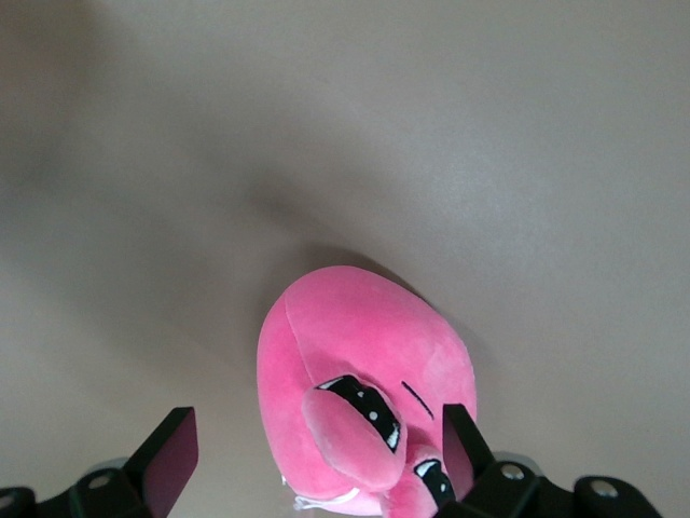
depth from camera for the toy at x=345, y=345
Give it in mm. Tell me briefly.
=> Looks like 252 mm.
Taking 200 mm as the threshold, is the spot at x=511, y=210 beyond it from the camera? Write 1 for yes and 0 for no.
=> 1
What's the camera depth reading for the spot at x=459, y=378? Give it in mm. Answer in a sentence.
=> It's roughly 283 mm from the lens.
